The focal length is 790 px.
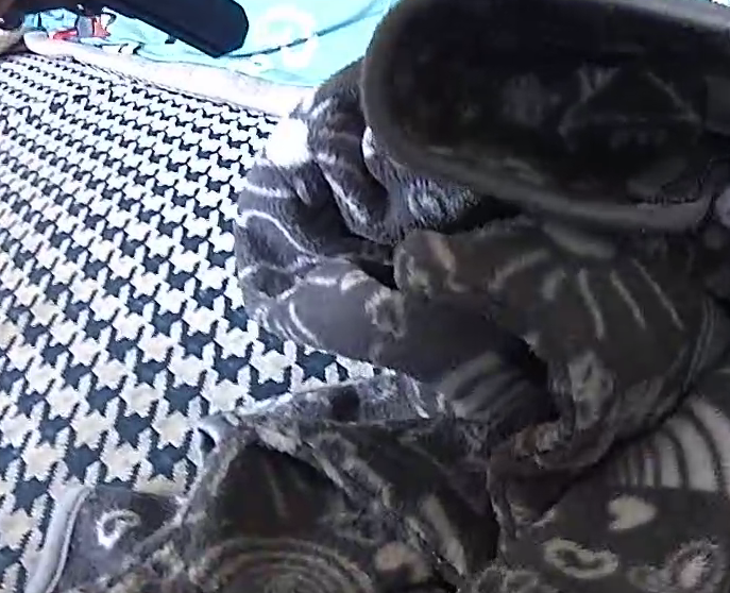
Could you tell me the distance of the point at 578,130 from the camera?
16.2cm

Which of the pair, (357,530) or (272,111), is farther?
(272,111)

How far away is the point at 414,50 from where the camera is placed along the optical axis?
15.6 cm

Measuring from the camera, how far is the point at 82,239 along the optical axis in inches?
15.84

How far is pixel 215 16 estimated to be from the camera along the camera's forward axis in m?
0.216

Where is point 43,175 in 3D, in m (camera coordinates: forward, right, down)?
(0.491, -0.214, -0.087)

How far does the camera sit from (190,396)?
0.933 ft

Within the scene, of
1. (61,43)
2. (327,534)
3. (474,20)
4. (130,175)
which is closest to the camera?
(474,20)

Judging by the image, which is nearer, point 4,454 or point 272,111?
point 4,454

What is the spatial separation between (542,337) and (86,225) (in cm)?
32.6

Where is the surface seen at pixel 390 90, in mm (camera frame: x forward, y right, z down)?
(158, 4, -42)

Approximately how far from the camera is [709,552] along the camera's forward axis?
11.9 cm

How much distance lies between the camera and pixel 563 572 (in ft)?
0.411

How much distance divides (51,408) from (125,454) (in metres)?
0.048

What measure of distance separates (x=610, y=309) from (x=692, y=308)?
22mm

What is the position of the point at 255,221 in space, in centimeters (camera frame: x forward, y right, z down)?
(25.1, -3.5, -2.4)

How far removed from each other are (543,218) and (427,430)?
64 mm

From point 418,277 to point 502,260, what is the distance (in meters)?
0.020

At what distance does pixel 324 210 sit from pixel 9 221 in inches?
11.36

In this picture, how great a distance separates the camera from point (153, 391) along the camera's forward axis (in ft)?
0.949

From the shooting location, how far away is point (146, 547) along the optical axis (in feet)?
0.639

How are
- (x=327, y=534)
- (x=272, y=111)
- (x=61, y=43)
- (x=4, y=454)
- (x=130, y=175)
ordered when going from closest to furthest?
(x=327, y=534)
(x=4, y=454)
(x=130, y=175)
(x=272, y=111)
(x=61, y=43)

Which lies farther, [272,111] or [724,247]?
[272,111]
